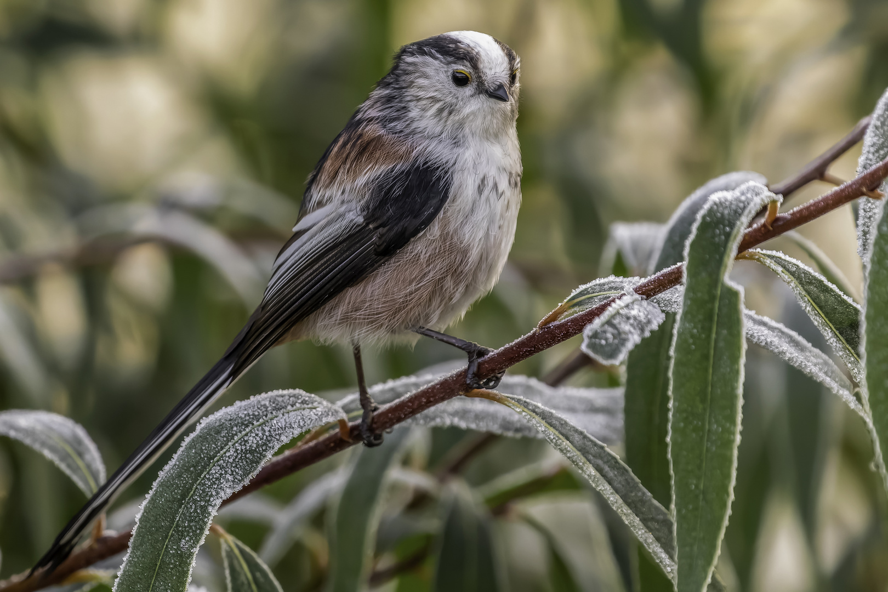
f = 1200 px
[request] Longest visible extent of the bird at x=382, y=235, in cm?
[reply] Probably 13.8 cm.
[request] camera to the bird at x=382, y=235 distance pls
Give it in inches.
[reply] Depth: 9.2 in.
